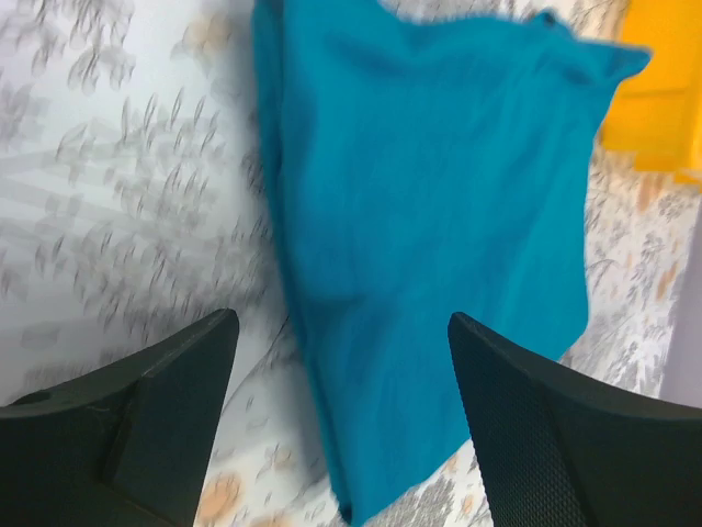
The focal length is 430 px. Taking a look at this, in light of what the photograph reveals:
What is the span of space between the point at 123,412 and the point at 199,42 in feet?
0.347

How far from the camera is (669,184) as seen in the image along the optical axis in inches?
18.21

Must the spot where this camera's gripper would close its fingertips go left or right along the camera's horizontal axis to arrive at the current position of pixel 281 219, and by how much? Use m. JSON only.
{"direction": "left", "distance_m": 0.020}

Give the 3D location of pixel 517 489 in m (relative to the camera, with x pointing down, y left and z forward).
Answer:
(0.046, -0.037, 0.089)

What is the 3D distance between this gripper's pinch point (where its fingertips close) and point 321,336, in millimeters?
12

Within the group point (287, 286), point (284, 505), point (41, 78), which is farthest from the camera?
point (284, 505)

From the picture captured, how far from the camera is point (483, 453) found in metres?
0.110

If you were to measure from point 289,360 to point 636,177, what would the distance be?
0.383 metres

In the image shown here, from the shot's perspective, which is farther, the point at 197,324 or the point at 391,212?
the point at 391,212

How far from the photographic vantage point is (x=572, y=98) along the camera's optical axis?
0.235m

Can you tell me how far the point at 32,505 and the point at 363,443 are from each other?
125 mm

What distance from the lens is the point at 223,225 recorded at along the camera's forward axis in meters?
0.144

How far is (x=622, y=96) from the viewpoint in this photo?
0.309 m

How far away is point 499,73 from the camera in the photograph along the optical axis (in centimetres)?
18.4

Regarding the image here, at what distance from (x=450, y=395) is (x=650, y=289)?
438mm

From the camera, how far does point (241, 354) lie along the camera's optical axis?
6.24 inches

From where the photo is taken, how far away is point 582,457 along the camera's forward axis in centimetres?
6.5

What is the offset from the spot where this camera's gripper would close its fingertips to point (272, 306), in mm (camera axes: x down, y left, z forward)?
(-3, 25, 14)

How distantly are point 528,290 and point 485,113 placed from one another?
0.103m

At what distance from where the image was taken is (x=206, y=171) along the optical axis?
5.37 inches

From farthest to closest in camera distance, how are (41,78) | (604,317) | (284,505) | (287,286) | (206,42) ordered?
(604,317) → (284,505) → (287,286) → (206,42) → (41,78)

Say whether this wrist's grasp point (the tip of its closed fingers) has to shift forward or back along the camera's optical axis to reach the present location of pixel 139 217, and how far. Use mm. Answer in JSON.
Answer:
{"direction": "back", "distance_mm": 23}

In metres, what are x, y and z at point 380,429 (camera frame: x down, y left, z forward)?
(0.065, -0.015, 0.171)

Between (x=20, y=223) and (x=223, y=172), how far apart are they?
0.187ft

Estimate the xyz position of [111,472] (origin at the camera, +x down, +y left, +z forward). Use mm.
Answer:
(35, 39, 72)

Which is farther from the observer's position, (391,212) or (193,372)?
(391,212)
